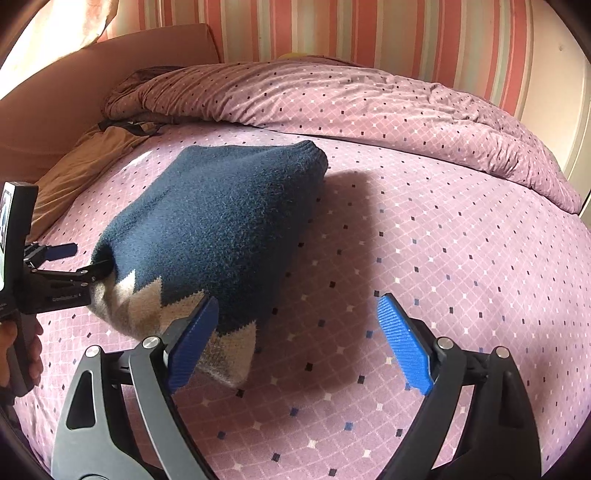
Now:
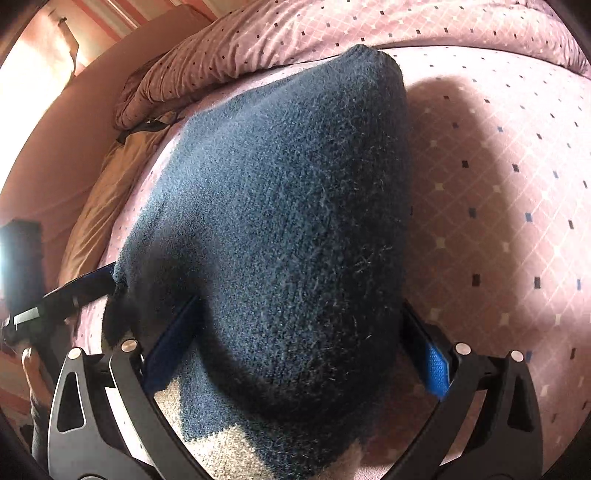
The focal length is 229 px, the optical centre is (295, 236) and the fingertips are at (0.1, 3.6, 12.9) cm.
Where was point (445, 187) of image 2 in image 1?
[327, 237]
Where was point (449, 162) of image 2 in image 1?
[336, 224]
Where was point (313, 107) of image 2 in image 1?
[265, 174]
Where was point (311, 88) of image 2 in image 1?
[271, 163]
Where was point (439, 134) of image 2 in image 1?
[336, 207]
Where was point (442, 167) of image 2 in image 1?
[330, 226]
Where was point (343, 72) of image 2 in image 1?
[291, 158]
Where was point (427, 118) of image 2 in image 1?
[333, 197]
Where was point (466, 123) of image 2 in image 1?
[359, 204]
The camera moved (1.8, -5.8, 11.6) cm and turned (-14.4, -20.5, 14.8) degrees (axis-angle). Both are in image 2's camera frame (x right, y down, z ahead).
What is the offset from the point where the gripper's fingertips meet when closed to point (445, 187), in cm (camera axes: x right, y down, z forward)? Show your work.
Same point in image 1: (327, 237)
Lens distortion: too large to triangulate
Estimated depth ≈ 14.6 cm
Right of the camera ≈ 11.6 cm
Down from the camera ≈ -3.8 cm
From the fingertips = (right, down, depth) - fingertips = (11.6, -3.8, 14.6) - (0.1, 3.6, 12.9) = (11.5, -7.4, 1.7) cm
Is that point where the fingertips would close? no
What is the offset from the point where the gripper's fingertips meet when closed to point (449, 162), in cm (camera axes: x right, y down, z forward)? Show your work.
Same point in image 1: (336, 224)
Lens distortion: too large to triangulate
Estimated depth ≈ 15.2 cm
Right of the camera ≈ 12.8 cm
Down from the camera ≈ -6.2 cm
From the fingertips = (right, down, depth) - fingertips = (12.8, -6.2, 15.2) - (0.1, 3.6, 12.9) = (12.7, -9.8, 2.3) cm
Is that point where the fingertips would close? no
